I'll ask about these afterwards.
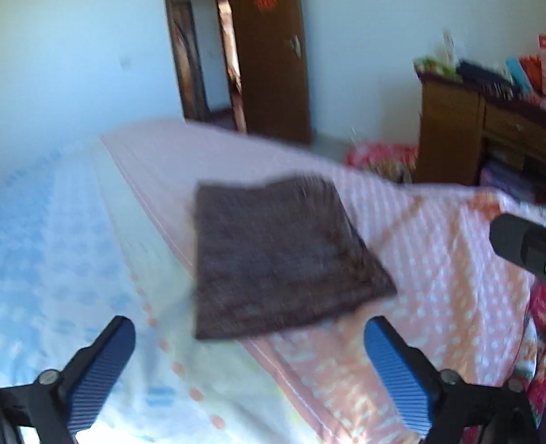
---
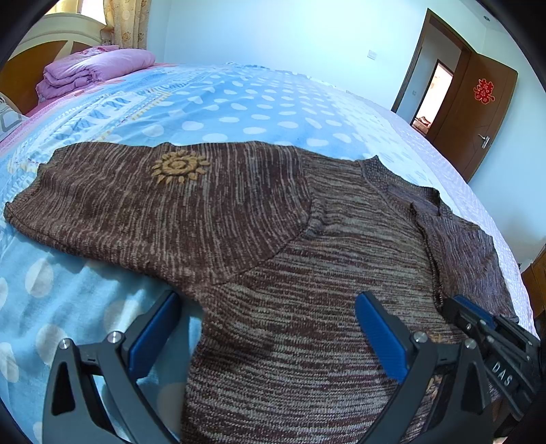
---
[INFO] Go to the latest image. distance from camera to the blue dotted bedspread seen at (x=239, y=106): 0.32 m
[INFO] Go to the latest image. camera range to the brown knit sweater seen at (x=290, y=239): 0.14 m
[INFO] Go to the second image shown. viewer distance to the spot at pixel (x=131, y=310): 0.09 m
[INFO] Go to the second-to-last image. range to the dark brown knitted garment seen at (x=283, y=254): 0.31 m
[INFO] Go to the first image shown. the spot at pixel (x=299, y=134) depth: 2.51 m
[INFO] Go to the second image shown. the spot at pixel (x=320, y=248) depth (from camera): 0.14 m
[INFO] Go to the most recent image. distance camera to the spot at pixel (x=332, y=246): 0.14 m
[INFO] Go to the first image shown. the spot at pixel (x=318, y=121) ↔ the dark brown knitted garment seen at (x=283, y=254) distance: 2.31 m
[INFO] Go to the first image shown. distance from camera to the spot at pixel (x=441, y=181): 1.15 m
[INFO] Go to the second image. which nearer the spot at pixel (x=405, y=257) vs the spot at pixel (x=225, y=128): The spot at pixel (x=405, y=257)
